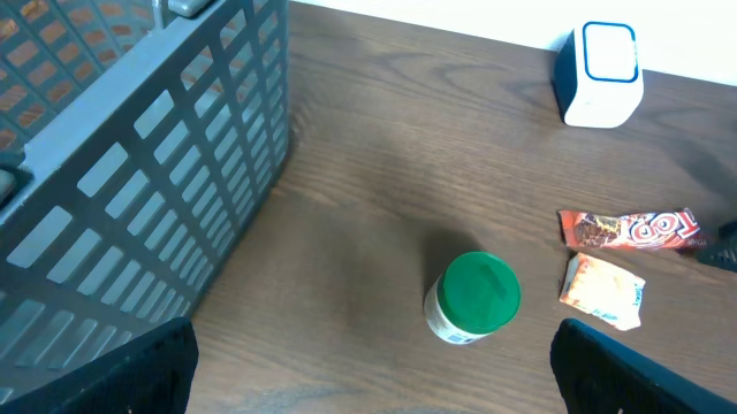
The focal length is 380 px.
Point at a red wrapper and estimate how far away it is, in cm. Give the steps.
Pixel: (646, 230)
Edge pixels: (563, 230), (699, 228)
Apparent size = √((699 - 563)² + (230 - 228)²) = 136 px
Real size ≈ 15.2 cm
Depth = focal length × real size / apparent size = 380 × 15.2 / 136 = 42.5 cm
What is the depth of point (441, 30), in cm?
58.9
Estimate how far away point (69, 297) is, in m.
0.177
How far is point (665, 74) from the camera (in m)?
0.582
